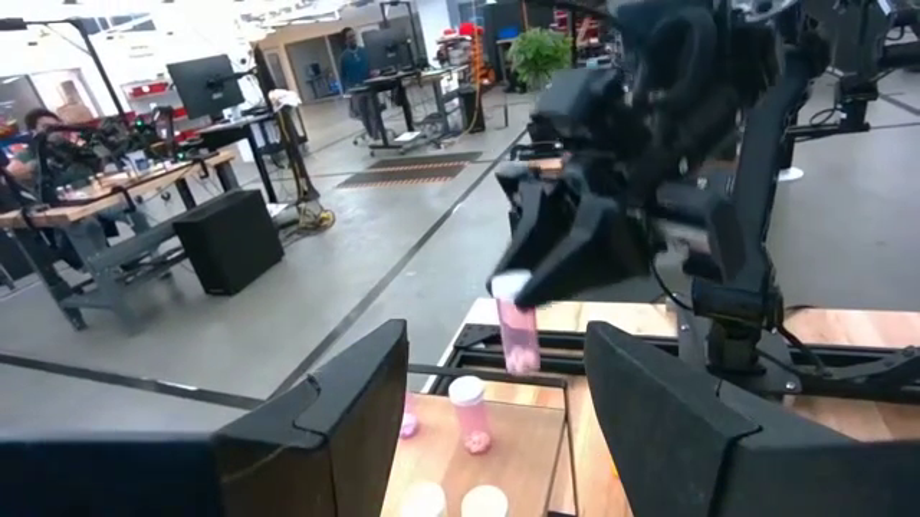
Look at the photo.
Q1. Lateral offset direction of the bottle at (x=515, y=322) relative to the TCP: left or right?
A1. right

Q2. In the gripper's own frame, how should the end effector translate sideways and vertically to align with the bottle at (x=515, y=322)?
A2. right: 0.018 metres, then down: 0.064 metres

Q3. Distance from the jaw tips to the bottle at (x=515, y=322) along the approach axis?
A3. ~0.135 metres

